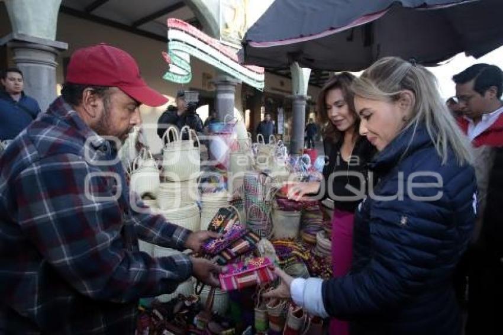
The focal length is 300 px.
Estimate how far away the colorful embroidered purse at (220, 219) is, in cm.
164.0
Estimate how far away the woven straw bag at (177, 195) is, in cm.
258.4
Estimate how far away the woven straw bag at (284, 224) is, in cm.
252.5
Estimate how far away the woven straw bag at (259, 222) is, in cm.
250.4
